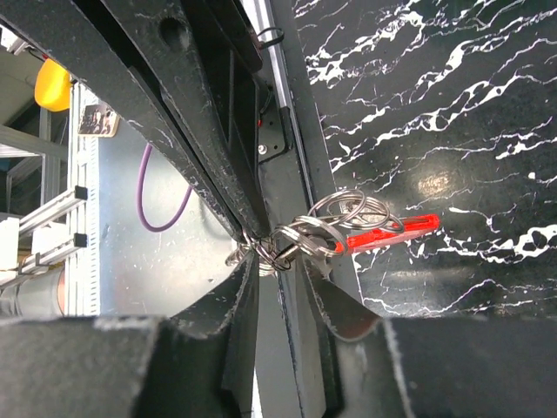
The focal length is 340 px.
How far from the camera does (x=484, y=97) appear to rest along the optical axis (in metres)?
0.362

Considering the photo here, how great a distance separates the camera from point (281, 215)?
46.4 centimetres

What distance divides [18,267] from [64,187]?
1.609 metres

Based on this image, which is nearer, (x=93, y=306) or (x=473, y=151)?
(x=473, y=151)

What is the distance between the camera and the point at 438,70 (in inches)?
15.47

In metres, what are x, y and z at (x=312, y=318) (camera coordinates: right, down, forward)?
(0.008, 0.027, 0.087)

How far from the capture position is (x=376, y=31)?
444 millimetres

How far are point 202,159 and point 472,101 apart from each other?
1.160ft

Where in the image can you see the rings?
(335, 219)

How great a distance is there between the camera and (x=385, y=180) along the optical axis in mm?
402

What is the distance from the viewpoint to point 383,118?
1.369ft

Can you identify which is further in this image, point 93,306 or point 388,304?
point 93,306

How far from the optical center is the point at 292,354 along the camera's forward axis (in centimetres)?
42.0

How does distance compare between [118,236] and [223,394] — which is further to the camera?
[118,236]

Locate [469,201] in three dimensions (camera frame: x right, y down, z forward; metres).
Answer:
(0.195, -0.012, 0.351)

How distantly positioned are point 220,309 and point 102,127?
2.562ft

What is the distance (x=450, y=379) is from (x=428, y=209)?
37.1cm

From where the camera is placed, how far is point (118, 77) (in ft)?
0.360
